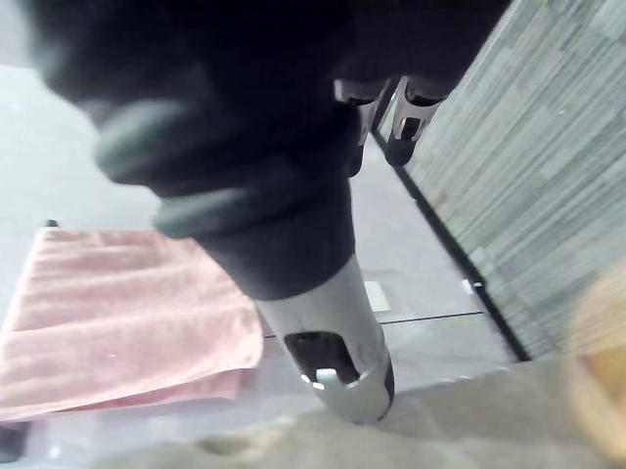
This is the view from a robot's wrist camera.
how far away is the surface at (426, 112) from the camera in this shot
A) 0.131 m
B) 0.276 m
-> A) 0.131 m
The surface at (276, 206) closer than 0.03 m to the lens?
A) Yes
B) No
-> B) No
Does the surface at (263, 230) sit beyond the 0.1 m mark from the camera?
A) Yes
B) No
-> B) No
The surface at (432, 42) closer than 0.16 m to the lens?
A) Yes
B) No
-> A) Yes
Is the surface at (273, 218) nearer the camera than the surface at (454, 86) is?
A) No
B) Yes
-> B) Yes
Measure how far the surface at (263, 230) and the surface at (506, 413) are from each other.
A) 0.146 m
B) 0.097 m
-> A) 0.146 m
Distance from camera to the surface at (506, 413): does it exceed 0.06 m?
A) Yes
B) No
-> A) Yes
